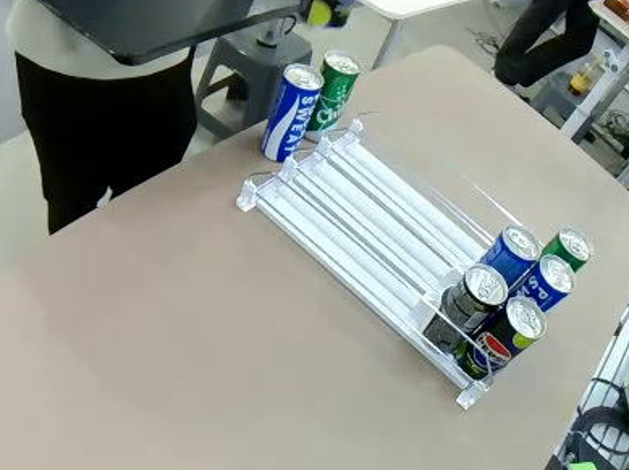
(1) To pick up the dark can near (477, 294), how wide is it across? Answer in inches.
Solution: 2.1
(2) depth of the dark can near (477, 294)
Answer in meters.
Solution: 0.602
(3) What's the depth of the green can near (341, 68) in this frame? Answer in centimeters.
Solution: 73.1
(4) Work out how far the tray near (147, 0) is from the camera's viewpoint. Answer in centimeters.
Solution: 66.7
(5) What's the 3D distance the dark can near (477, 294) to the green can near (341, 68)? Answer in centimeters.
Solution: 36.4
